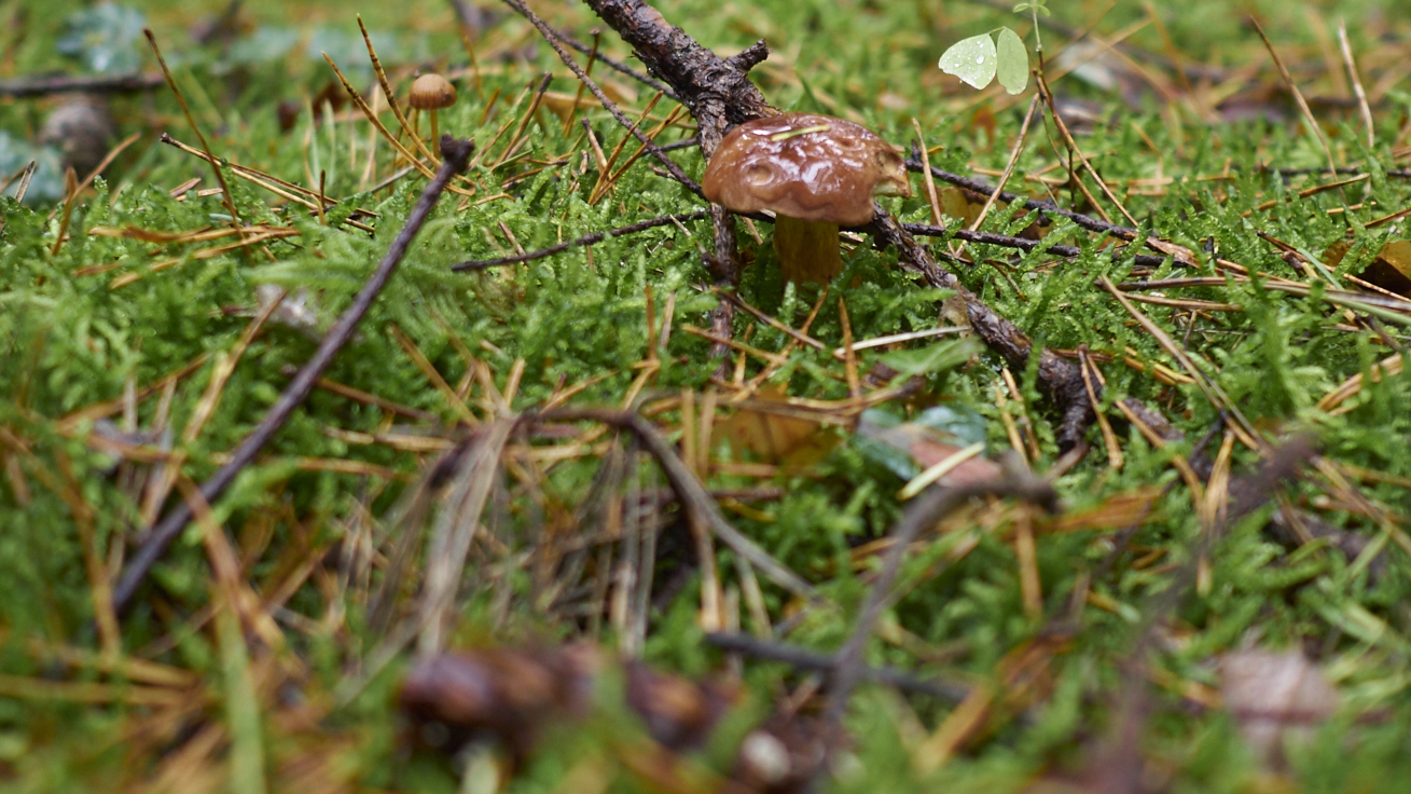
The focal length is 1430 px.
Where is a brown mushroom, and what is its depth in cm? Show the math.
Pixel: (805, 183)
Edge pixels: (706, 168), (907, 193)
Span in pixels = sqrt((907 - 706)^2 + (193 - 168)^2) = 203 px
Real span ≈ 4.4 cm
Distance = focal length * real span / span in pixels = 1430 * 4.4 / 203 = 31.0 cm
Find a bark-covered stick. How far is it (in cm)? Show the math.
Pixel: (300, 382)
Edge pixels: (118, 614), (474, 146)
Span in pixels = sqrt((474 - 118)^2 + (614 - 146)^2) = 588 px
Real span ≈ 11.8 cm
Distance = focal length * real span / span in pixels = 1430 * 11.8 / 588 = 28.7 cm
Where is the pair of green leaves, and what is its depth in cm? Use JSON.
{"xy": [1001, 44], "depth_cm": 34.8}
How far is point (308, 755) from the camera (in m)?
0.24
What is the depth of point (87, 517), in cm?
27.8
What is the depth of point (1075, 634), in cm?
27.2
